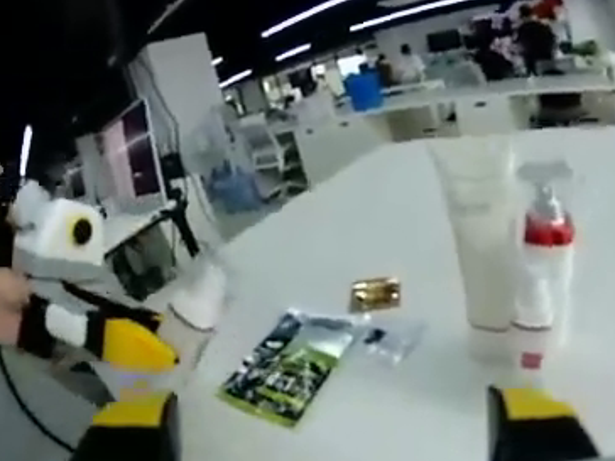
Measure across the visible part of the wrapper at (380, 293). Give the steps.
Physical span ≈ 6.3 cm
Edges: (350, 297), (399, 291)
Span in the image = √((399 - 350)² + (297 - 291)²) = 49 px
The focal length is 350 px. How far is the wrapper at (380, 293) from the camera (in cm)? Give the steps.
Distance from the camera = focal length × physical span / span in the image = 350 × 6.3 / 49 = 45.0 cm
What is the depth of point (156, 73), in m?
3.95
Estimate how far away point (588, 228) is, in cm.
40.6
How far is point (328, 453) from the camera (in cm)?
24.7
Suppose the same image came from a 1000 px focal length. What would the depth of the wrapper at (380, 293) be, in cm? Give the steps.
Distance from the camera = focal length × physical span / span in the image = 1000 × 6.3 / 49 = 128.6 cm
